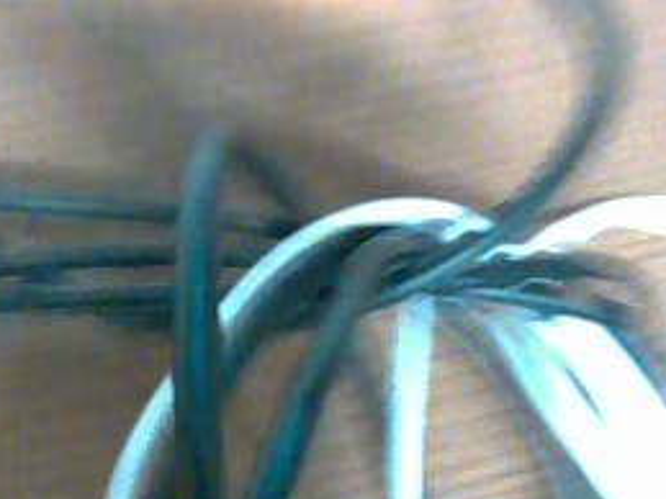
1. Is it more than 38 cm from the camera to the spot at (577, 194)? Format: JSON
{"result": false}
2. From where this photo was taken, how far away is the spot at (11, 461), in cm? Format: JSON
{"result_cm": 15.9}
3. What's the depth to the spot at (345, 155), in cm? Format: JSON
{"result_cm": 19.7}
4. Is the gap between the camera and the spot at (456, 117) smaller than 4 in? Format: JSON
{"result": false}
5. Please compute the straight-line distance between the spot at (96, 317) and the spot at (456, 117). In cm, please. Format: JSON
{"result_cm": 9.7}
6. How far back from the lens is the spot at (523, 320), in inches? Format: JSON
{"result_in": 7.4}
